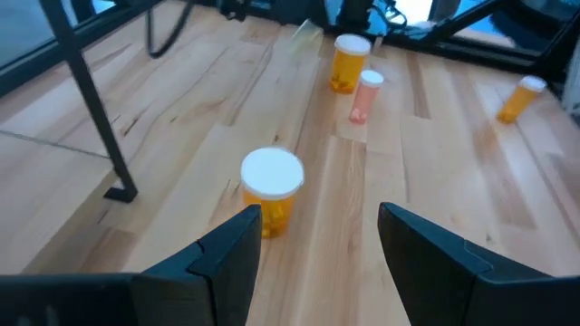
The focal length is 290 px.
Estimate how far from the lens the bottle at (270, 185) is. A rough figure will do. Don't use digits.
twenty centimetres

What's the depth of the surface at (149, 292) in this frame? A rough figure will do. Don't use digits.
four centimetres

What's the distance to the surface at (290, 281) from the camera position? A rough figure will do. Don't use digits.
twenty-two centimetres

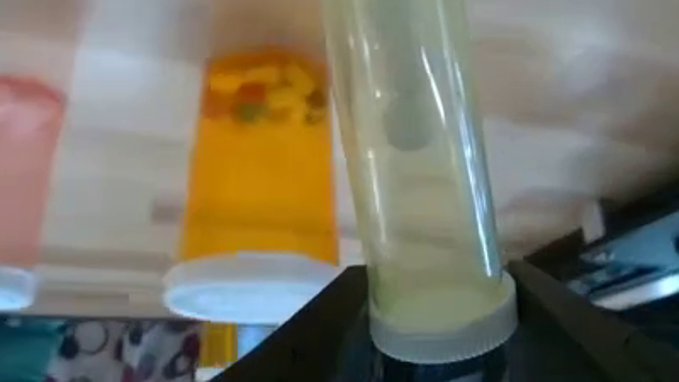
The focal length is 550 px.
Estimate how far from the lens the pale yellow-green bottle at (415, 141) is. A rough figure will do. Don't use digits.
nine centimetres

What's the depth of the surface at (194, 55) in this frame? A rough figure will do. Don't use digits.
fifteen centimetres

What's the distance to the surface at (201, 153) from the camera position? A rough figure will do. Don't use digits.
fifteen centimetres

